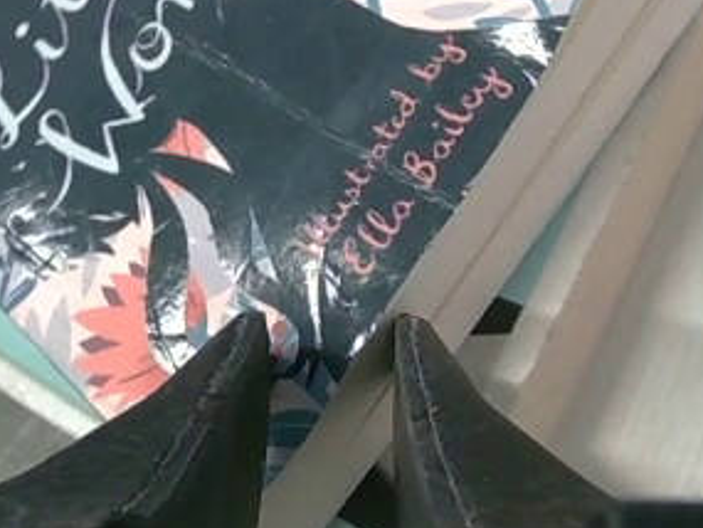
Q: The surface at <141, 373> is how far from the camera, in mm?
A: It's roughly 164 millimeters from the lens.
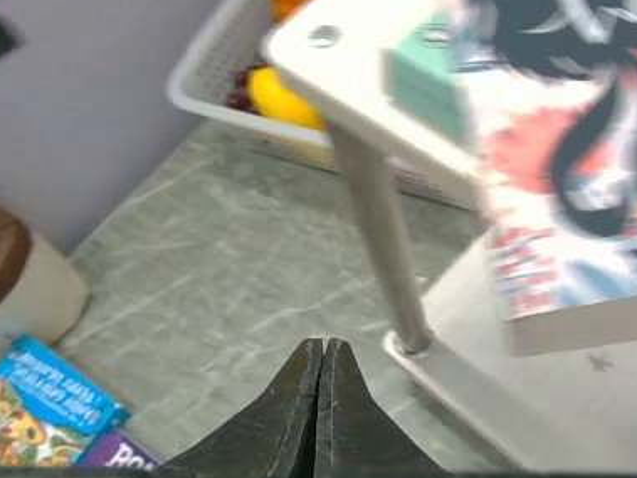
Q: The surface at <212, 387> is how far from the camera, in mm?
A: It's roughly 580 millimeters from the lens.
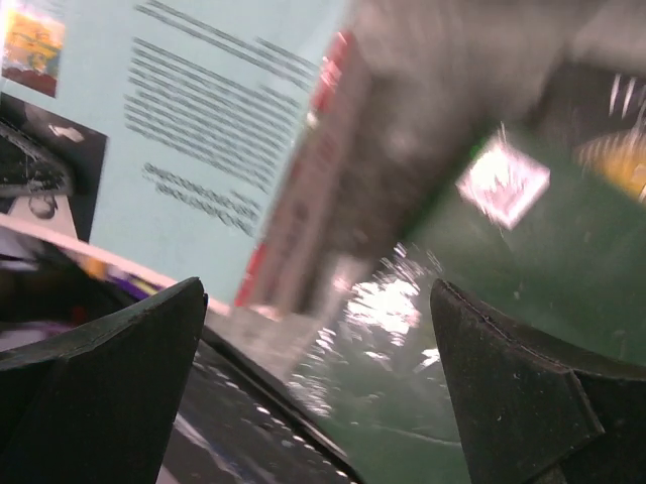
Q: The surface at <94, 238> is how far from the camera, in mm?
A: It's roughly 184 millimeters from the lens.
